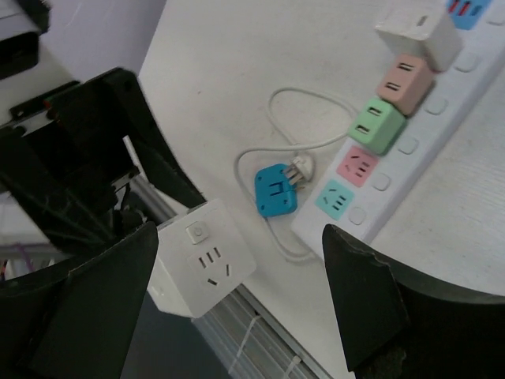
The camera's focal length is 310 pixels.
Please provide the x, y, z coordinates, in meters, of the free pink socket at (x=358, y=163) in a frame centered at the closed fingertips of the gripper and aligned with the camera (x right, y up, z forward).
[0.116, 0.048, 0.170]

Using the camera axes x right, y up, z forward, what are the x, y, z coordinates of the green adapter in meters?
[0.109, 0.060, 0.264]

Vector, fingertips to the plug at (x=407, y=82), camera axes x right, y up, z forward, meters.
[0.135, 0.109, 0.104]

